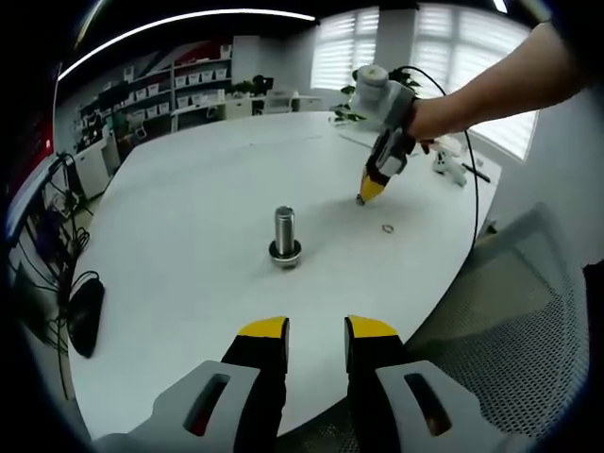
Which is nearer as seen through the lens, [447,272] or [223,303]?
[223,303]

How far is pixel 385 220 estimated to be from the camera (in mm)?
304

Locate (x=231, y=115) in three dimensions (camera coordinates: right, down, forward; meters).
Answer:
(-1.254, -1.764, 2.545)

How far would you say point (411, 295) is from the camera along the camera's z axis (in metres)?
0.200

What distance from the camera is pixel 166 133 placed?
140.71 inches

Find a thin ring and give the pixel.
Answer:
(387, 228)

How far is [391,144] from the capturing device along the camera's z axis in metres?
0.228

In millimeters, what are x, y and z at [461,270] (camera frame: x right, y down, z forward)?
(218, 60, 231)

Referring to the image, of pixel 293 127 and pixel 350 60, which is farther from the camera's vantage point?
pixel 350 60

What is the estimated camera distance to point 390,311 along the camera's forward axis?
0.608ft

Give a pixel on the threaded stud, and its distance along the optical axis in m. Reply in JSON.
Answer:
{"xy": [285, 234], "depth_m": 0.196}

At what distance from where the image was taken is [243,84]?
284.4cm

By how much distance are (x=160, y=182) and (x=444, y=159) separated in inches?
31.55

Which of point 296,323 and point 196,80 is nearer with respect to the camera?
point 296,323

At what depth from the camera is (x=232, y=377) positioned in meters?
0.052

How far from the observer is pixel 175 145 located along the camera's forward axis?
0.585 metres

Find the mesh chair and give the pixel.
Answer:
[510,311]

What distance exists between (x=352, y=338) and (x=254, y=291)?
0.448 feet

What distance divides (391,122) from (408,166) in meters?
0.366

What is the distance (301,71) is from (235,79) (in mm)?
1960
